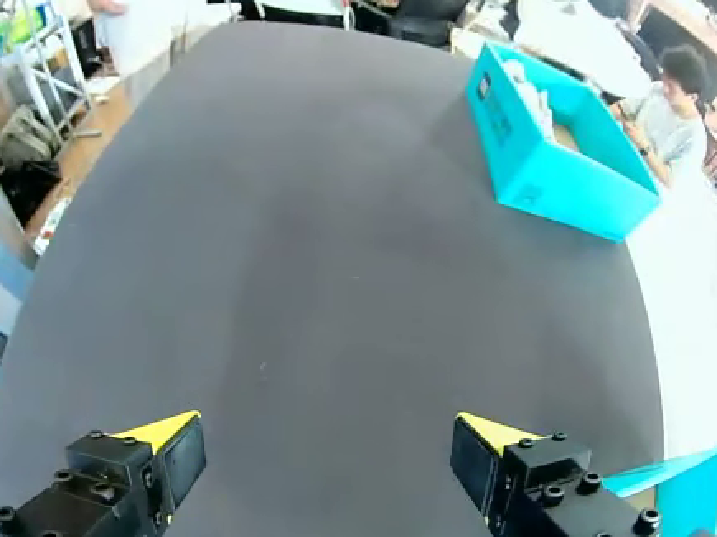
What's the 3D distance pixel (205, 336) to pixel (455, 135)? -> around 522 mm
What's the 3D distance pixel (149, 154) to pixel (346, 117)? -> around 328 mm
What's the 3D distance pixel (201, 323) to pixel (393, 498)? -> around 265 mm
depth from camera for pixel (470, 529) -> around 270 mm
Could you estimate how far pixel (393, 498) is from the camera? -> around 280 mm
